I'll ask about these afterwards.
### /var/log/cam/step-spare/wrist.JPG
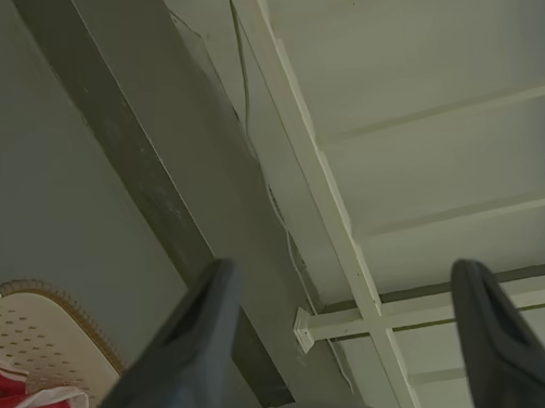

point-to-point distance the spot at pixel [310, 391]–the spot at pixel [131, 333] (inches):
19.6
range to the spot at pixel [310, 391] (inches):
43.2
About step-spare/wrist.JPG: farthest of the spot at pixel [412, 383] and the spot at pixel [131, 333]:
spot at pixel [412, 383]
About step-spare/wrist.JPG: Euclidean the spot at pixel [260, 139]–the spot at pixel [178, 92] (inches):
10.3
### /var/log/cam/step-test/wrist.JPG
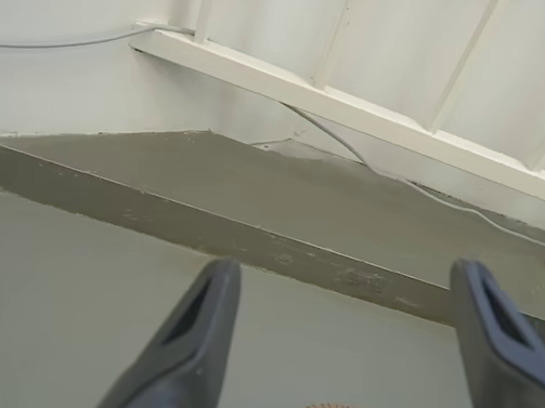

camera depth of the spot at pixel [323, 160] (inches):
42.3
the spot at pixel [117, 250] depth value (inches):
31.3
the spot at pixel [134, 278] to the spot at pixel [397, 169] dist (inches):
24.0
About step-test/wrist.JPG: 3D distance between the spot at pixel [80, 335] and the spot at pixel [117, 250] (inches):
6.5
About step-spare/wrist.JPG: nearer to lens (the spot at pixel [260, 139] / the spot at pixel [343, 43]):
spot at pixel [343, 43]
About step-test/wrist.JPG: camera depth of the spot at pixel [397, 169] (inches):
44.0
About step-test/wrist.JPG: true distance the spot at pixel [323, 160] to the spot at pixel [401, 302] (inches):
13.8
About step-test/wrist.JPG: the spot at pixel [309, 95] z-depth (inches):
32.9
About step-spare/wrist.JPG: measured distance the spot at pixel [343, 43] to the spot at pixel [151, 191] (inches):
17.1
